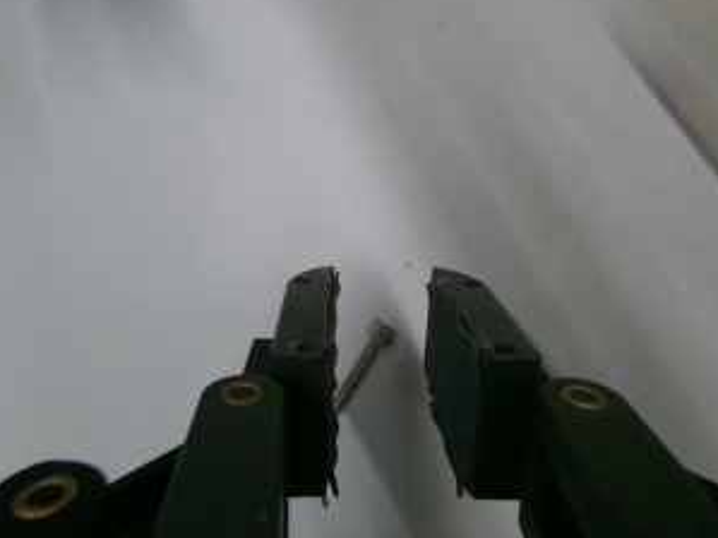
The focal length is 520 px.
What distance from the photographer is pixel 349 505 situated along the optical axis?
11.3 cm

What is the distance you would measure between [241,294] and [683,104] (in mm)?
125

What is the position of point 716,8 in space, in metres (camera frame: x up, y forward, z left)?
(0.072, 0.150, -0.099)

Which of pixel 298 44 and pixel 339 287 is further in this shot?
pixel 298 44

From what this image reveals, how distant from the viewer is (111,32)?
0.159 metres

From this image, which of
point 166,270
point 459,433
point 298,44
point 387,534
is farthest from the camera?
point 298,44

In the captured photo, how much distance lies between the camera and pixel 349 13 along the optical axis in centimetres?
15.6

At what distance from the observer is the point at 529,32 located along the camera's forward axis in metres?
0.151

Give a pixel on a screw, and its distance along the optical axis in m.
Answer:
(361, 363), 0.121 m

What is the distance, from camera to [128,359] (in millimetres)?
125

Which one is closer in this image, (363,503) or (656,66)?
(363,503)

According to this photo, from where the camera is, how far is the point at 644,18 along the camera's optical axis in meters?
0.150

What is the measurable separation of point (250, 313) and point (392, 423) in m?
0.043

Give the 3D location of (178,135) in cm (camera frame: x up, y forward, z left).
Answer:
(3.8, 14.5, 5.1)

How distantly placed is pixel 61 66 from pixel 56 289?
7.3cm

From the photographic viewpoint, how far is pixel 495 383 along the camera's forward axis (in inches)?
2.78

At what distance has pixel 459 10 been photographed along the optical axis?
154 millimetres

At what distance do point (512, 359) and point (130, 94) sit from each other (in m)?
0.135
